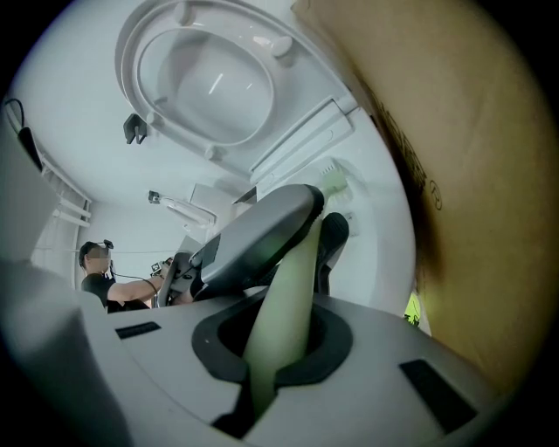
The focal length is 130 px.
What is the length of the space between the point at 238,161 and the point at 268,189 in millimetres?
134

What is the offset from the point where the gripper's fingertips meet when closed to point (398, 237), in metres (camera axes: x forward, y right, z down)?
(0.041, 0.179, -0.032)

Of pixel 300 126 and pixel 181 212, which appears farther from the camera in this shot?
pixel 181 212

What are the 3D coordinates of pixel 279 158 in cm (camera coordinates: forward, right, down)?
(34.9, 0.5, -17.9)

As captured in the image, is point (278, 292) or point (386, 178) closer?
point (278, 292)

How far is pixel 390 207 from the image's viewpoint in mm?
160

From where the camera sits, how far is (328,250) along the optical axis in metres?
0.110

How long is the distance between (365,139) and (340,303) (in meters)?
0.271

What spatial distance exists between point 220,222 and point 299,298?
42.96 inches

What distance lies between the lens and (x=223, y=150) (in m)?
0.349

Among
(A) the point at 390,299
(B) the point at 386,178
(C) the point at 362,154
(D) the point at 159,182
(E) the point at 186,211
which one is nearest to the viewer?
(A) the point at 390,299

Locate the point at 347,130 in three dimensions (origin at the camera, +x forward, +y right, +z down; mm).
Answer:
(216, 140, -185)

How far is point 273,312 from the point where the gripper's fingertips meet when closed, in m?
0.040

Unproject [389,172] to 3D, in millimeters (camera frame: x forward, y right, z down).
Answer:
(163, 177, -78)

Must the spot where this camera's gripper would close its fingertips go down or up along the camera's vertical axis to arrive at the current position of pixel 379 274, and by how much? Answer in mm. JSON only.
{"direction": "down", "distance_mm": 26}

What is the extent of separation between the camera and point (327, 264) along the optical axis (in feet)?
0.368

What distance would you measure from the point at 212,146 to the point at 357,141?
36.8 centimetres

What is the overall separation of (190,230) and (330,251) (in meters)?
2.425

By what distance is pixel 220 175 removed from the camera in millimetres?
1109

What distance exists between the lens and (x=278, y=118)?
0.259 meters

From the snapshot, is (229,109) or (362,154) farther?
(229,109)

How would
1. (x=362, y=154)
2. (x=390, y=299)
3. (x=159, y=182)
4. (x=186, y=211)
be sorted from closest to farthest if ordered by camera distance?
(x=390, y=299)
(x=362, y=154)
(x=186, y=211)
(x=159, y=182)

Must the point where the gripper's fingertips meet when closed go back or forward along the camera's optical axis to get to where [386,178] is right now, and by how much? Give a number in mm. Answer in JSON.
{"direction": "forward", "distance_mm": 61}

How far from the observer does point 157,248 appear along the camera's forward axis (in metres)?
2.018

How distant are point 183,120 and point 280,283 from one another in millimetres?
462

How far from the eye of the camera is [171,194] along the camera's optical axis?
138.2 centimetres

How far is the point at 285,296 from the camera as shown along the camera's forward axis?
0.071 m
